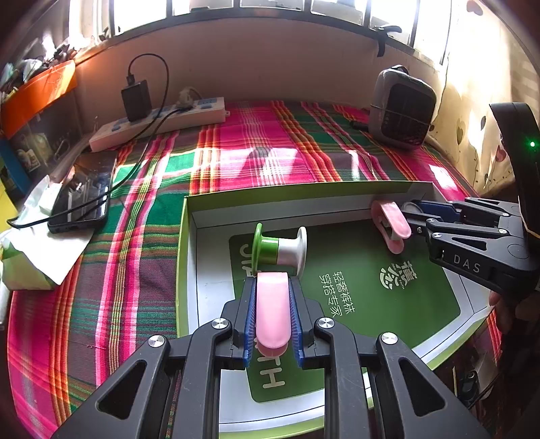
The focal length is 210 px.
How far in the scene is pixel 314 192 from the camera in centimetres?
15.6

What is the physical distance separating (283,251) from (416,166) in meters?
0.296

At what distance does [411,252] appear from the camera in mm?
158

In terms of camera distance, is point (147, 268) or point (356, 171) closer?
point (147, 268)

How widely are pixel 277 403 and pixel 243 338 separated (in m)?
0.062

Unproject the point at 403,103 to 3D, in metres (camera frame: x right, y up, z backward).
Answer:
(0.212, 0.199, -0.232)

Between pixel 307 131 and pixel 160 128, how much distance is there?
0.776 ft

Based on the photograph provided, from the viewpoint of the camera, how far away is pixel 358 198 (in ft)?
0.549

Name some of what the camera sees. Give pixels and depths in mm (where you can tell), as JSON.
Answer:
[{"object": "shallow green-rimmed box", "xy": [304, 189], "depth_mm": 153}, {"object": "phone", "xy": [84, 192]}, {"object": "pink clip", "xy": [272, 311], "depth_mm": 100}, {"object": "white power strip", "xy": [191, 119], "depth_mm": 279}, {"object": "green-and-white spool", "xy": [278, 250], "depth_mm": 122}]

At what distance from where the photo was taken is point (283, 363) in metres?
0.104

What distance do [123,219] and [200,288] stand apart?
0.114 meters

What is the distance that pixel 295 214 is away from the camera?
6.57 inches

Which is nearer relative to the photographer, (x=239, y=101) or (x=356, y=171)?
(x=356, y=171)

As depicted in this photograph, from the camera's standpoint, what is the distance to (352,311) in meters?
0.126

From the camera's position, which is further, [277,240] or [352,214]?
[352,214]

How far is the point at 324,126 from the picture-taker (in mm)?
314

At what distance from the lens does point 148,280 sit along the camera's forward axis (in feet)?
0.433

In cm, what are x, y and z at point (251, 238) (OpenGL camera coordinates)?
(-1.4, -0.7, -15.8)
